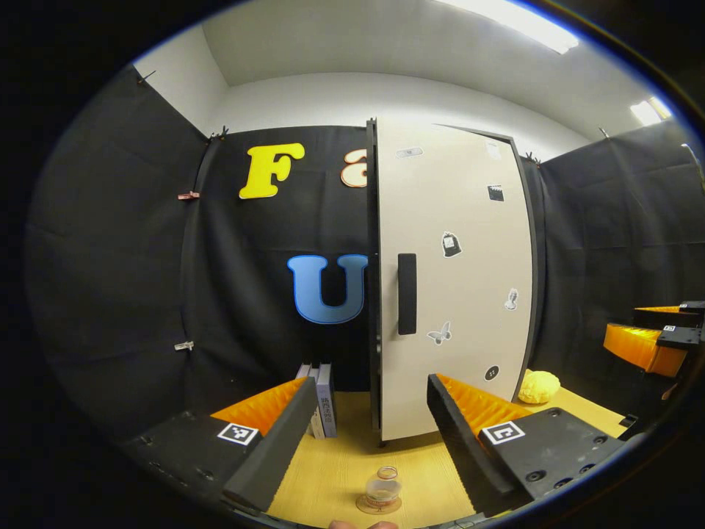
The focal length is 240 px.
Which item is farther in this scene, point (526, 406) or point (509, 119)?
point (509, 119)

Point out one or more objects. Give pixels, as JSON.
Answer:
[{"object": "coaster", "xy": [363, 506]}]

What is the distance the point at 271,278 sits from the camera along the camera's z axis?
2.944 feet

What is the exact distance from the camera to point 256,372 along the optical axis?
861 millimetres

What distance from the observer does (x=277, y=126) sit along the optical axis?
3.219 feet

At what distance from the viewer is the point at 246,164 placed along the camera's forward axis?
0.93 metres

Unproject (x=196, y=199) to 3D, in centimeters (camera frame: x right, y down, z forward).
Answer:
(-72.2, -33.5, 86.8)

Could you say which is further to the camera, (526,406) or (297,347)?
(297,347)

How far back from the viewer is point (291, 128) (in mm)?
963

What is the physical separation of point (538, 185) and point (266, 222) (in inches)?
56.80

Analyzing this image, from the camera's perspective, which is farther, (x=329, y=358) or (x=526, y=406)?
(x=329, y=358)

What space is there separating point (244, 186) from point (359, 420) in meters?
1.14

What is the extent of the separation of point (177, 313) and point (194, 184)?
665mm

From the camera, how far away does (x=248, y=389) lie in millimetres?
854

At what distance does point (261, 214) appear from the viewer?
0.92 m

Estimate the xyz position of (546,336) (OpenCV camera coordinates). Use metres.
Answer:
(1.078, 0.460, 0.924)

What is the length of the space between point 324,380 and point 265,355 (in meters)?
0.45

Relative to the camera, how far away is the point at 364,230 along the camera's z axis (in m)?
0.93
